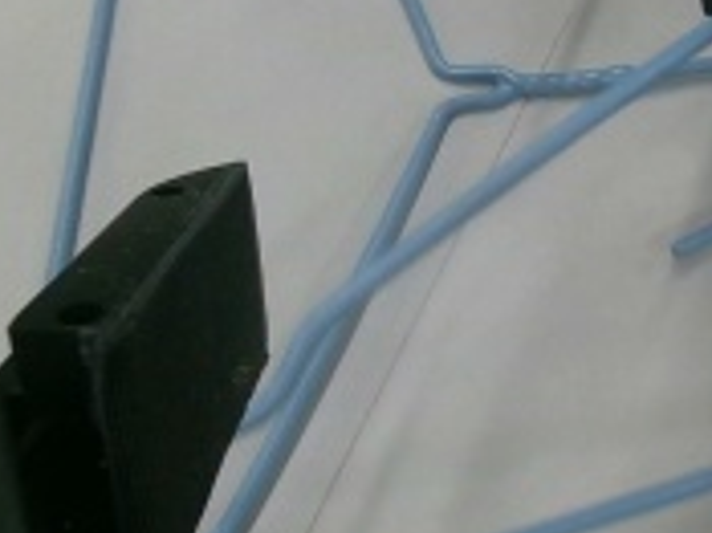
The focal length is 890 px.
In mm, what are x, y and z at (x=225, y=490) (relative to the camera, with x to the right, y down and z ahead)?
(-30, 52, 209)

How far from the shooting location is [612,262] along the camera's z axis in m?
0.223

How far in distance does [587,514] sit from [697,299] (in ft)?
0.205

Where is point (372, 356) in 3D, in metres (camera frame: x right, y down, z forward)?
(0.005, 0.022, 0.219)

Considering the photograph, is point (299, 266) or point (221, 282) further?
point (299, 266)

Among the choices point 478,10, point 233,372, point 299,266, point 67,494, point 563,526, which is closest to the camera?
point 67,494

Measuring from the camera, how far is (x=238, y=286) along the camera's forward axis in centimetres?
10.7

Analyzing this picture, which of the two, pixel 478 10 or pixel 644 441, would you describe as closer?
pixel 644 441

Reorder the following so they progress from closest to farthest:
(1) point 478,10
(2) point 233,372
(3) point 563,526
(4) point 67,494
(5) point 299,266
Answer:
(4) point 67,494 → (2) point 233,372 → (3) point 563,526 → (5) point 299,266 → (1) point 478,10

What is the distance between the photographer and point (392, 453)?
0.686 ft

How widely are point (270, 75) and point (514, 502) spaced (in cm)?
13.3

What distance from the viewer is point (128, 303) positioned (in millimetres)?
83

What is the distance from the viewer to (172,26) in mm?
260

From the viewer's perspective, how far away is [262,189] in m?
0.238

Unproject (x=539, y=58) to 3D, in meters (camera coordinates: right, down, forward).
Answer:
(0.052, -0.059, 0.247)

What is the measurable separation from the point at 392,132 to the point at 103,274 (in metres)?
0.162

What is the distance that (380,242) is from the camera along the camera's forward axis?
0.753 feet

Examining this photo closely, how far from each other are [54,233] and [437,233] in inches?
3.83

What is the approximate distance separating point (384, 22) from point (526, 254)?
0.266 feet

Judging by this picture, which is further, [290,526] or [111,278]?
[290,526]

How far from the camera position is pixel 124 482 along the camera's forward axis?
0.083 m

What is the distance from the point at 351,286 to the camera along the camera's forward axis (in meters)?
0.226
